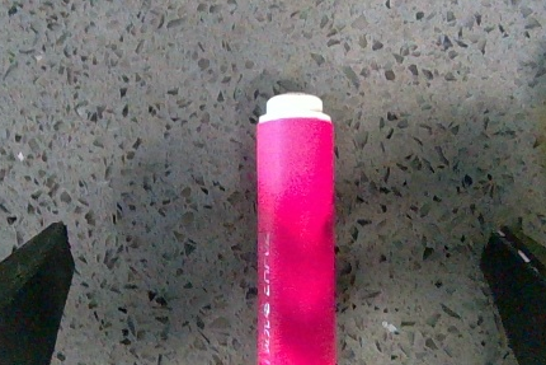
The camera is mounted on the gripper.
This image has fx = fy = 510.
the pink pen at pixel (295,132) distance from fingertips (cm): 2.2
